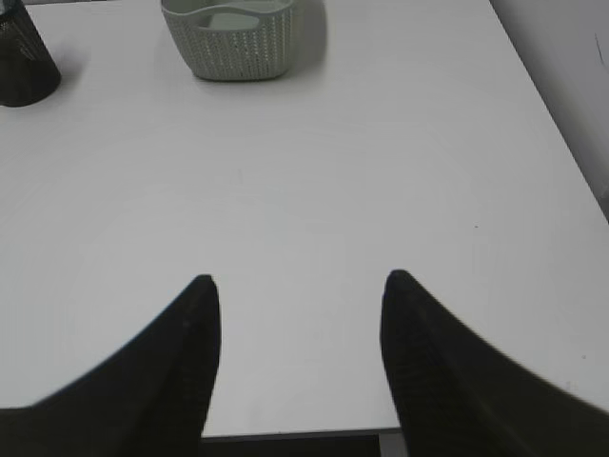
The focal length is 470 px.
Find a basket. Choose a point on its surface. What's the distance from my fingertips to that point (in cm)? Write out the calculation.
Where the fingertips would meet: pixel (302, 309), depth ≈ 12.1 cm
Basket: pixel (244, 40), depth ≈ 47.7 cm
Ahead = object depth − fingertip depth = 47.7 − 12.1 = 35.6 cm
Right of the fingertips ≈ -6.2 cm
Down from the fingertips ≈ -19.9 cm
Distance = √(ahead² + right² + down²) = √(35.6² + (-6.2)² + (-19.9)²) = 41.3 cm
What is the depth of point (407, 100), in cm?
49.9
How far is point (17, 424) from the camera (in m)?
0.062
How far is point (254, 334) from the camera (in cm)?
34.7
